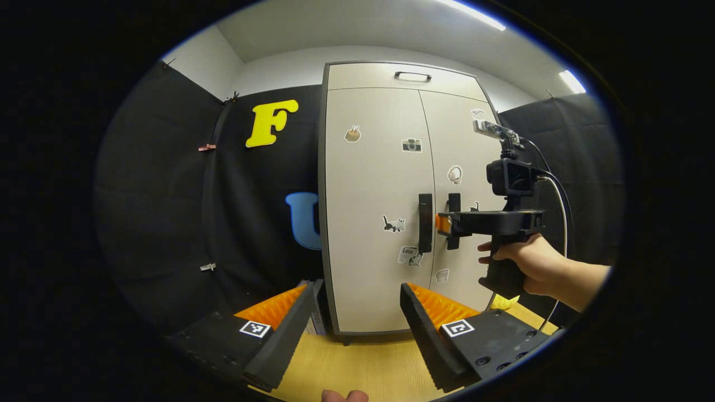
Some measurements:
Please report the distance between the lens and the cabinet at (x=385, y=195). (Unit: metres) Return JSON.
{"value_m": 0.415}
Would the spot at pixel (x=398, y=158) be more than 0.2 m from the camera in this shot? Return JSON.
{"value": true}
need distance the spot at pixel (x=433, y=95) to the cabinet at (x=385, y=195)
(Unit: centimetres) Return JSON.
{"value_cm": 37.6}
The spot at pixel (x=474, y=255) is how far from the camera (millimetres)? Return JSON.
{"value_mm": 419}
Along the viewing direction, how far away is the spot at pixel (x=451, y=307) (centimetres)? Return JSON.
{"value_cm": 9.2}
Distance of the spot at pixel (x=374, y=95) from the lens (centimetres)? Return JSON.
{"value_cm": 40.5}
